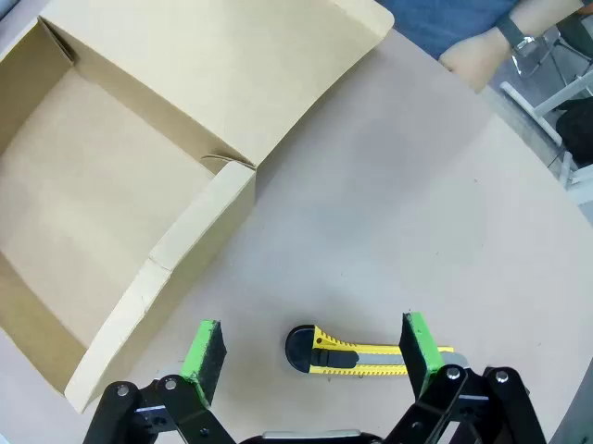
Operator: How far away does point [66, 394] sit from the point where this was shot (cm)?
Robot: 14.4 cm
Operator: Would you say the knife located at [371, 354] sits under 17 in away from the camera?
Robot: yes
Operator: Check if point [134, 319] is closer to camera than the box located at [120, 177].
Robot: yes
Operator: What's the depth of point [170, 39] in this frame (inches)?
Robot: 7.3 in
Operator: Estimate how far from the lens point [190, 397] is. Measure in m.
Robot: 0.088 m
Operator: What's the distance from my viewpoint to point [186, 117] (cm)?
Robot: 17.8 cm
